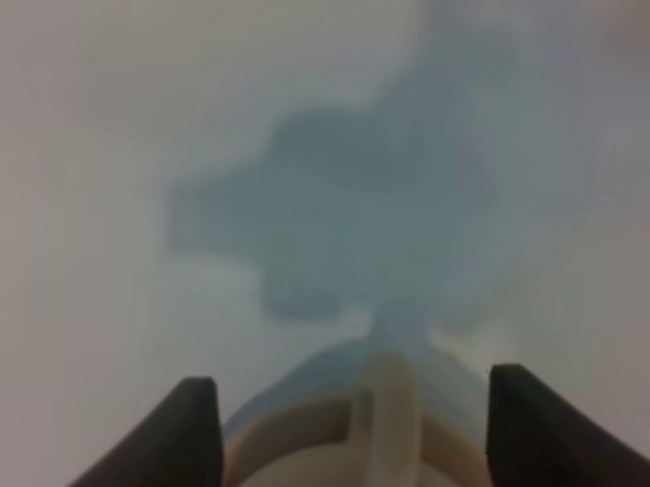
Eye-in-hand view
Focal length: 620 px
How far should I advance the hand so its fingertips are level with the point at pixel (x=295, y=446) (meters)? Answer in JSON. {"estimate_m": 0.060}
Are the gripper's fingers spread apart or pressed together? The gripper's fingers are spread apart.
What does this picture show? A blurry close-up shows two dark gripper fingers on either side of a pale, rounded object with a raised upright piece, with a bluish-grey shadow on a whitish surface.
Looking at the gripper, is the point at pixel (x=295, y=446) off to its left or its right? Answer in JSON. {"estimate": "left"}
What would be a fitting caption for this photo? A gripper's dark fingers flank a pale rounded object above a shadowed, light surface.
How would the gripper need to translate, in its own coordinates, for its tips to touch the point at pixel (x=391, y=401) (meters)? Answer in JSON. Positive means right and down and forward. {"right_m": 0.020, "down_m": 0.051, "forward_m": 0.067}
